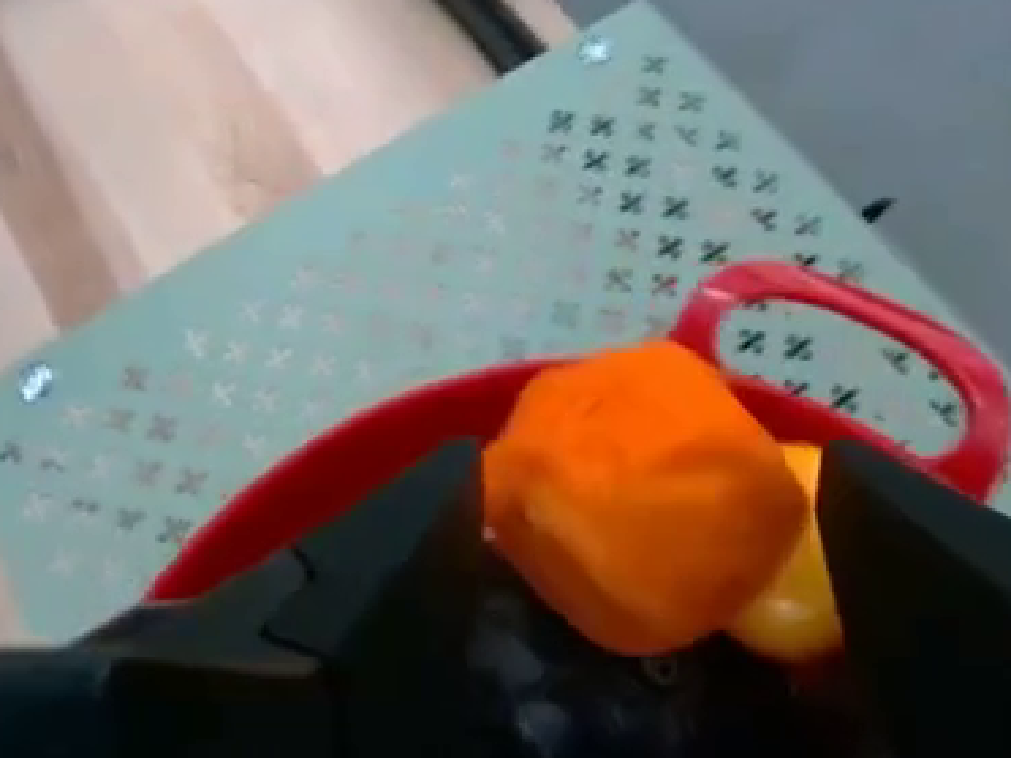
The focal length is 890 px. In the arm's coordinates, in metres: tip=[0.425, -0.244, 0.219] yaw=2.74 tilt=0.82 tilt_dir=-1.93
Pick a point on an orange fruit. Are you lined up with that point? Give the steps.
Orange fruit: at (637, 490)
Spot straight below the gripper: (658, 477)
Error right in the picture: about -0.003 m
Error up in the picture: about -0.003 m
Picture right, in the arm's axes = (cos(yaw), sin(yaw)) = (cos(2.74), sin(2.74)) = (-0.920, 0.391)
Picture up, in the arm's axes = (-sin(yaw), cos(yaw)) = (-0.391, -0.920)
Move = error right * picture right + error up * picture up = -0.003 * (-0.920, 0.391) + (-0.003) * (-0.391, -0.920) = (0.004, 0.002) m
Target = tip + move = (0.425, -0.244) + (0.004, 0.002) = (0.429, -0.242) m
Distance to move = sqrt(0.004^2 + 0.002^2) = 0.004 m
Lined up (within 0.02 m)? 0.004 < 0.02, so yes
